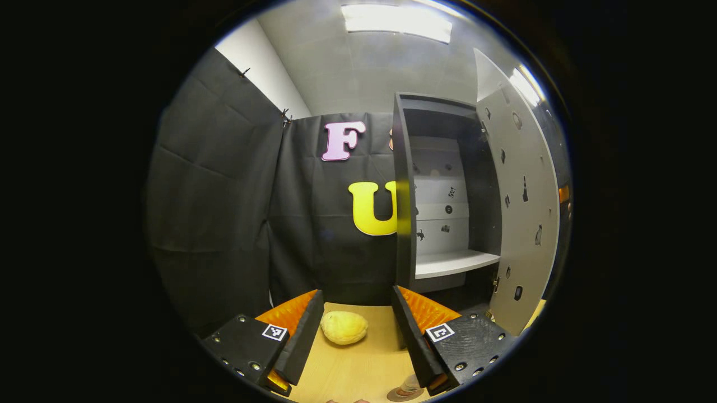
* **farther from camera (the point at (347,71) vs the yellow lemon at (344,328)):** point at (347,71)
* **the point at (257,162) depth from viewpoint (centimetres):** 100
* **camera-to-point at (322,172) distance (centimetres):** 104
